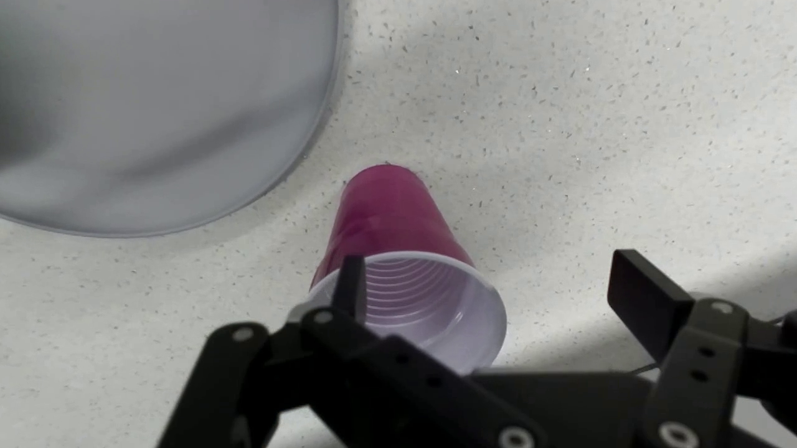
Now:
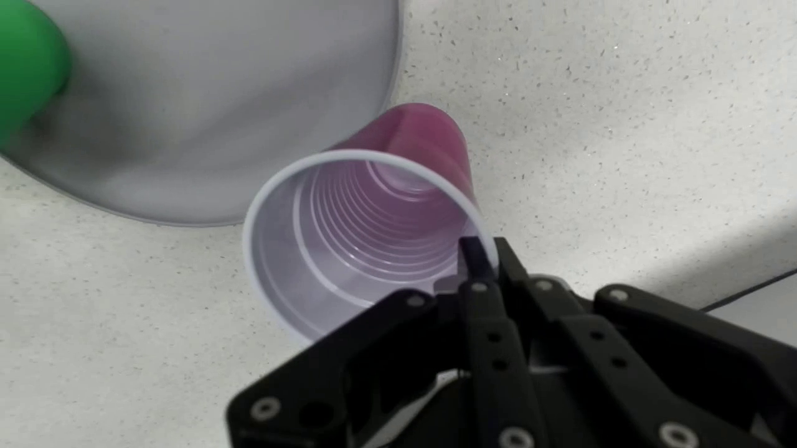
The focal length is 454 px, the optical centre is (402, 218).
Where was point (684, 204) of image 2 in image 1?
[655, 246]
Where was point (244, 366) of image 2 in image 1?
[160, 394]
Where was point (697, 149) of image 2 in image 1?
[671, 188]
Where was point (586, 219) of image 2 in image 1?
[548, 255]
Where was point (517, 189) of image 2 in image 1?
[474, 218]
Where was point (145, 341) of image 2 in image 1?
[43, 362]
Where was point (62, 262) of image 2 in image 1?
out of view
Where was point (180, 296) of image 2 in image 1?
[84, 313]
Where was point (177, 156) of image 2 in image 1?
[77, 154]
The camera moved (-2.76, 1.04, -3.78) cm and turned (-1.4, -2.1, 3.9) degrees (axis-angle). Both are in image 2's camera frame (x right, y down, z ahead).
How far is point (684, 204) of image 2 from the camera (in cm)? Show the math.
Same point in image 1: (655, 246)
Lens distortion: small
Without the rotation = (655, 246) rotated by (1.4, 2.1, -3.9) degrees = (678, 217)
Shift in y = 217 - 204 = 13 px
Pixels from centre = 217 - 218 = -1 px
Depth = (focal length * move down - pixels from centre * move ahead) / shift = (454 * 1.04 - (-1) * (-3.78)) / 13 = (472.16 - 3.78) / 13 = 468.38 / 13 = 36.0 cm
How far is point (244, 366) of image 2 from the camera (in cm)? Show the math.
Same point in image 1: (160, 394)
Lens distortion: small
Without the rotation = (160, 394) rotated by (1.4, 2.1, -3.9) degrees = (195, 393)
Shift in x = 195 - 244 = -49 px
Pixels from centre = 195 - 402 = -207 px
Depth = (focal length * move right - pixels from centre * move ahead) / shift = (454 * (-2.76) - (-207) * (-3.78)) / (-49) = (-1253.04 - 782.46) / (-49) = -2035.5 / (-49) = 41.5 cm
